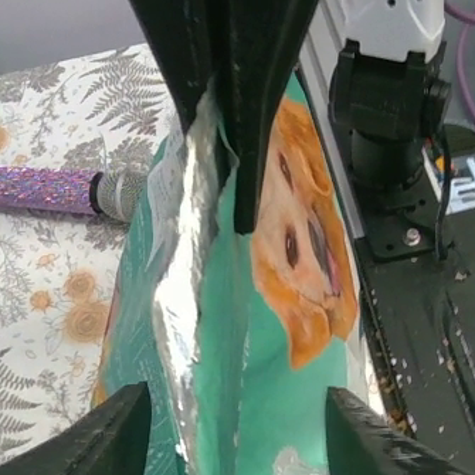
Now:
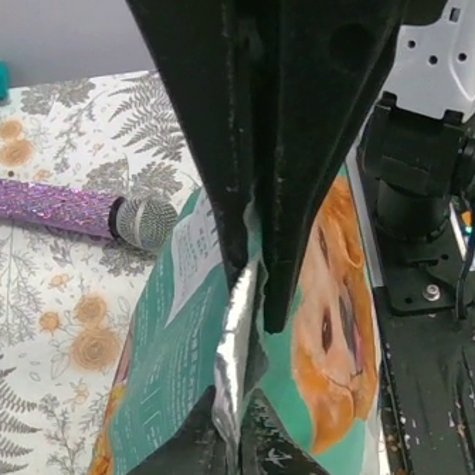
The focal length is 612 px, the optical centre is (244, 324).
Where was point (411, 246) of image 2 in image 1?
[388, 194]
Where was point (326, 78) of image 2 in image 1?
moved
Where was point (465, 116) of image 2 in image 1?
[428, 56]
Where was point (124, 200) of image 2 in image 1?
[102, 175]
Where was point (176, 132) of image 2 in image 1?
[149, 105]
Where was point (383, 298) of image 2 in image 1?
[365, 247]
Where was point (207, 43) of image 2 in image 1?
moved
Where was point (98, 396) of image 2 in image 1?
[94, 366]
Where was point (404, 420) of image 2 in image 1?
[395, 361]
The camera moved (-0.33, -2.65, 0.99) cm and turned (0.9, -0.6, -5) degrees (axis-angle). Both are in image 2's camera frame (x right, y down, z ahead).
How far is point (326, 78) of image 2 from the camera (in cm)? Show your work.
Match in image 1: it moved, so can't triangulate
Depth ≈ 10.0 cm
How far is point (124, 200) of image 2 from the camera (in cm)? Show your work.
Match in image 1: (102, 175)
Lens distortion: small
Without the rotation = (102, 175) rotated by (-0.9, 0.6, 5) degrees = (122, 174)
Shift in y = 174 − 200 = -26 px
Pixels from centre = 174 − 324 = -150 px
Depth = (focal length × move down − pixels from centre × move ahead) / shift = (612 × (-2.65) − (-150) × 0.99) / (-26) = (-1621.8 − (-148.5)) / (-26) = -1473.3 / (-26) = 56.7 cm
